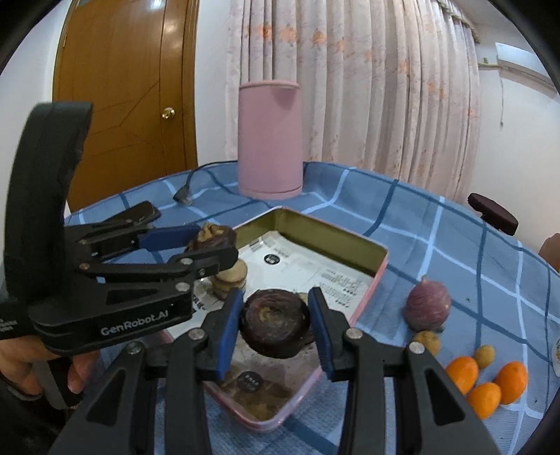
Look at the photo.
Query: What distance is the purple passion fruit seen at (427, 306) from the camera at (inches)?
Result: 5.6 inches
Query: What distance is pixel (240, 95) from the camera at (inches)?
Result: 12.9 inches
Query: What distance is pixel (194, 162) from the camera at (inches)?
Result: 39.7 inches
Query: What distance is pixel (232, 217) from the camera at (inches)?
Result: 13.3 inches
